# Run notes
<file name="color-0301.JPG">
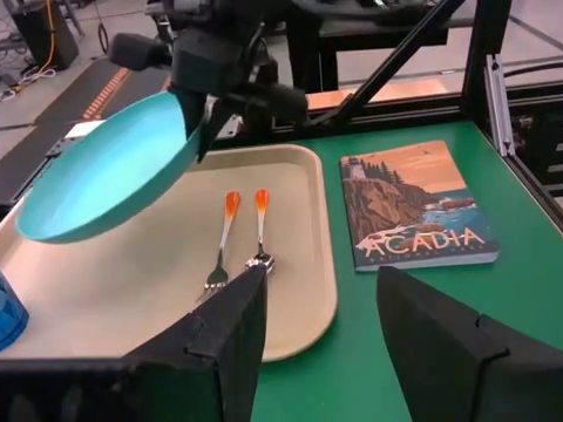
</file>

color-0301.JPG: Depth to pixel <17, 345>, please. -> Along the camera's viewing axis, pixel <17, 345> is 399 mm out.
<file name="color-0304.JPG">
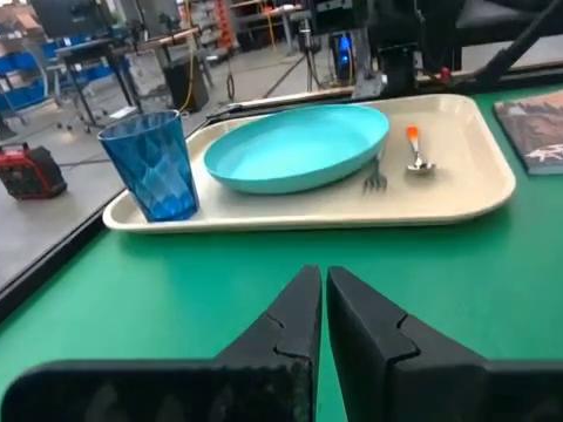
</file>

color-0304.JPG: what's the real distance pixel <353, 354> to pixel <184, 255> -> The distance of pixel <353, 354> from pixel <184, 255> is about 326 mm.
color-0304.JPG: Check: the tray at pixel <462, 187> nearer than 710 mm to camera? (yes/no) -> yes
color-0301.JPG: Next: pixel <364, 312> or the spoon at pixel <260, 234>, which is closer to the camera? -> Looking at pixel <364, 312> and the spoon at pixel <260, 234>, what sits nearer the lens is pixel <364, 312>.
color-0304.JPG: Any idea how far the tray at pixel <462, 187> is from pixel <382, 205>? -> distance from the tray at pixel <462, 187> to pixel <382, 205> is roughly 84 mm
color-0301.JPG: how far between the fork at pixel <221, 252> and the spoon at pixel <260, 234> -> The distance of the fork at pixel <221, 252> from the spoon at pixel <260, 234> is about 53 mm.
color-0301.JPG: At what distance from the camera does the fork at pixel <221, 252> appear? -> The fork at pixel <221, 252> lies at roughly 457 mm from the camera.
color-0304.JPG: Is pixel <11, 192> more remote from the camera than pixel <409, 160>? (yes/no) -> yes
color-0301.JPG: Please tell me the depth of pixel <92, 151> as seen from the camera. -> Pixel <92, 151> appears at a camera distance of 492 mm.
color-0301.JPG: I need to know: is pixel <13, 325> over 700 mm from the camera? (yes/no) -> no
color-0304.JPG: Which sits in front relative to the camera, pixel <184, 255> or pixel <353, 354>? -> Between pixel <353, 354> and pixel <184, 255>, the nearer to the camera turns out to be pixel <353, 354>.
